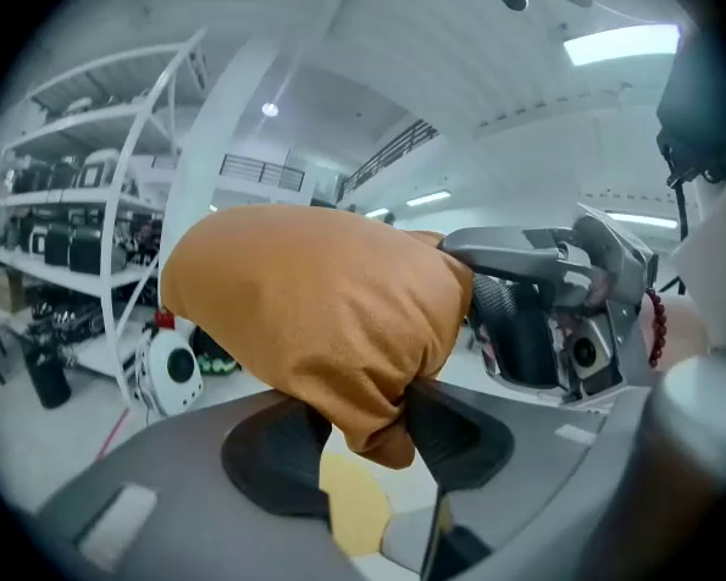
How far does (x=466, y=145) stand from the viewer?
5.646 feet

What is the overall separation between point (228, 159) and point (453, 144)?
646.7 centimetres

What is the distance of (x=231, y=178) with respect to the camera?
4574mm

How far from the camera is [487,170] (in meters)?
2.052

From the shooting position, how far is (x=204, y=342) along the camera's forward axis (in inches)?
36.12

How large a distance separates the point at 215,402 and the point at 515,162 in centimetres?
378.2

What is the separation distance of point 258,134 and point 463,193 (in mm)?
6522

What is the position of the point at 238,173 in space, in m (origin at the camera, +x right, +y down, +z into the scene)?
(-4.010, -3.760, 4.657)

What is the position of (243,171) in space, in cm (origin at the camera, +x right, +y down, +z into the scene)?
(-388.3, -386.8, 472.1)

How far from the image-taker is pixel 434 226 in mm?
3718

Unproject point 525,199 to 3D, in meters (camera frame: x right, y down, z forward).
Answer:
(2.451, -1.390, 2.049)

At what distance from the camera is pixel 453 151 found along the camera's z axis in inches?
79.69

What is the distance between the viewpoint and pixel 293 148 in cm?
547.7

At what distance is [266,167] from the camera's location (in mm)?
5074

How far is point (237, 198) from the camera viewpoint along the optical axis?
5.067 meters

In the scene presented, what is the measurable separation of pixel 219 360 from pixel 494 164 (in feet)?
11.889
